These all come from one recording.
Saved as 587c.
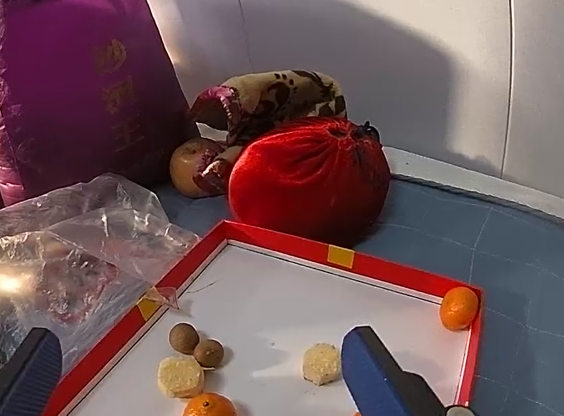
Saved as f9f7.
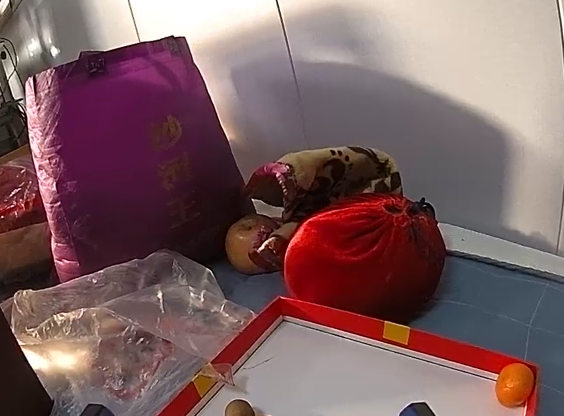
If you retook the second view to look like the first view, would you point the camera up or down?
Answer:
down
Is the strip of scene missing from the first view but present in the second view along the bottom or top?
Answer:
top
